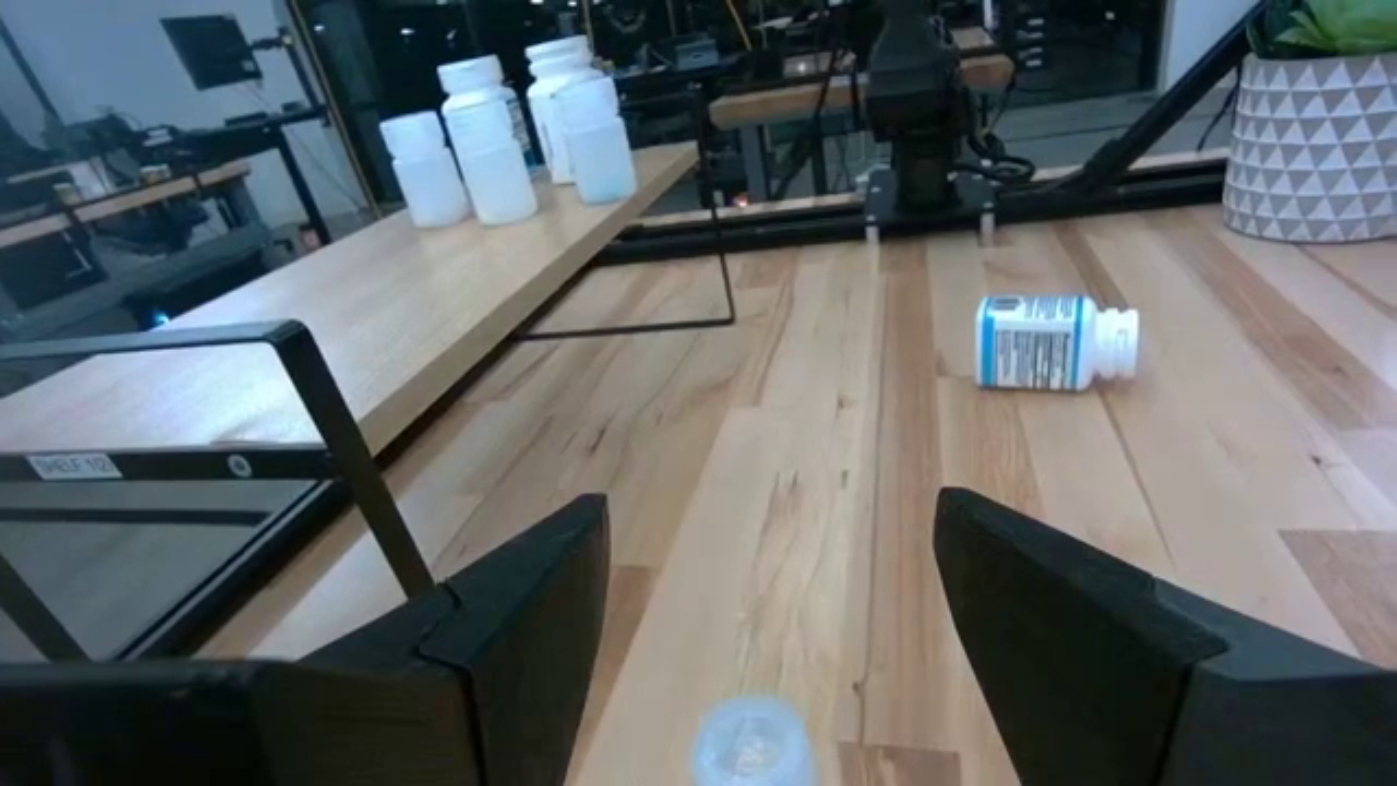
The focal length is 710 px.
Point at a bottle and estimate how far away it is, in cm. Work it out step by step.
Position in the image: (1055, 341)
Opposite edges: (1057, 295), (1057, 389)
Span in pixels = 389 - 295 = 94 px
Actual span ≈ 5.3 cm
Depth = focal length * actual span / span in pixels = 710 * 5.3 / 94 = 40.0 cm
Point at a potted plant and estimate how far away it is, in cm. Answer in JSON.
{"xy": [1312, 162], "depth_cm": 49.2}
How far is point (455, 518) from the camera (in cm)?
41.4
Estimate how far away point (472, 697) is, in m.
0.060
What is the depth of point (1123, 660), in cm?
6.5
